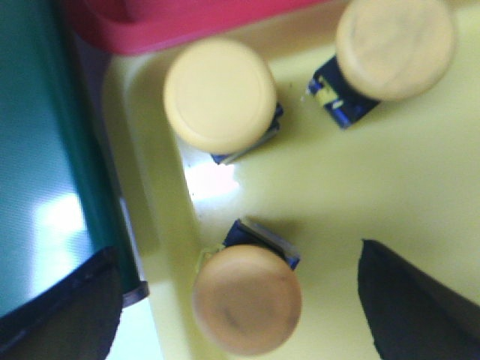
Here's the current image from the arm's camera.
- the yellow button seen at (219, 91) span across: 4 centimeters
